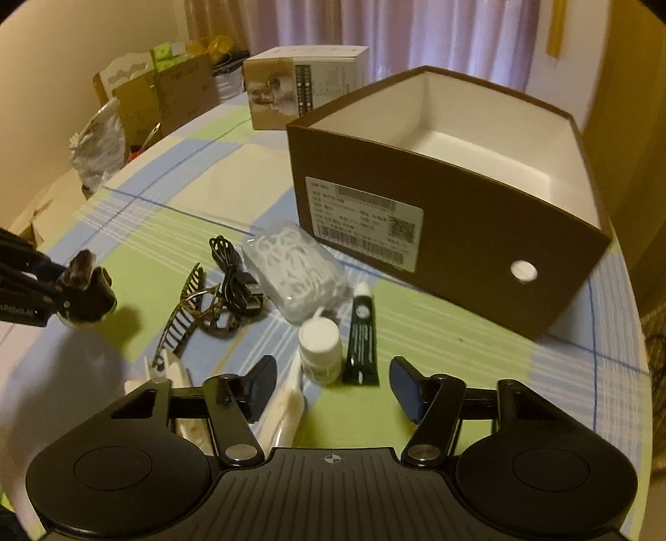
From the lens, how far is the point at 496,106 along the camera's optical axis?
1.219 feet

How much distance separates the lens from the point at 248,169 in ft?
1.304

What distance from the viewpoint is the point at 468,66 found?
1003 mm

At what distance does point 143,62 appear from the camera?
3.348 feet

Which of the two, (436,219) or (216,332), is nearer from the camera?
(436,219)

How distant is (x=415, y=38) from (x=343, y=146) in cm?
135.7

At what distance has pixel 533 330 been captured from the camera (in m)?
0.215

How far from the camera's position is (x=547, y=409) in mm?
68

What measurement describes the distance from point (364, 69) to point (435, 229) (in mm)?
379

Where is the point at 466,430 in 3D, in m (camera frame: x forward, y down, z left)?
(0.179, 0.095, -0.090)

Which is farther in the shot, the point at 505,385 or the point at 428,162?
the point at 428,162

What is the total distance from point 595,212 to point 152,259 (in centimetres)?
41.0

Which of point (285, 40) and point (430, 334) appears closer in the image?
point (430, 334)

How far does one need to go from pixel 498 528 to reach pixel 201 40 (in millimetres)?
2018

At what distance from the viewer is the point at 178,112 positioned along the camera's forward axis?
1.019 meters

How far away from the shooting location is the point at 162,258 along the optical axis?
296mm

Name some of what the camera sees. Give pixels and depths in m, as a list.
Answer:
- dark green tube (361, 337): 0.223 m
- white-capped bottle (320, 351): 0.177 m

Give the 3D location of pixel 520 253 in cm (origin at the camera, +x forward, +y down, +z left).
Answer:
(18.1, -2.3, -12.5)
